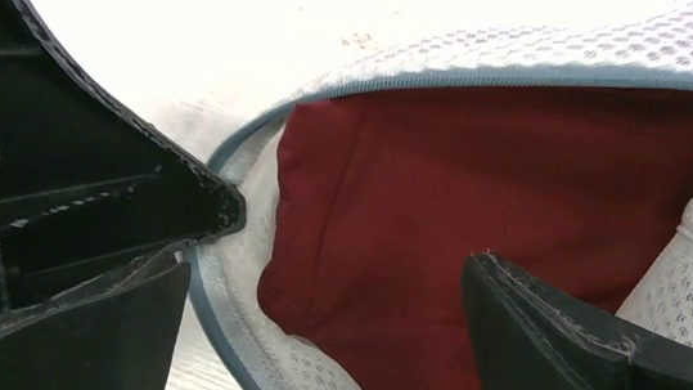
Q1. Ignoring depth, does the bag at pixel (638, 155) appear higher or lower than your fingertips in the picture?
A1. higher

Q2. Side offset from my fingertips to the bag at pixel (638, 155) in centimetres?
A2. 9.2cm right

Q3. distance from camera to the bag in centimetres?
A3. ~16.2cm

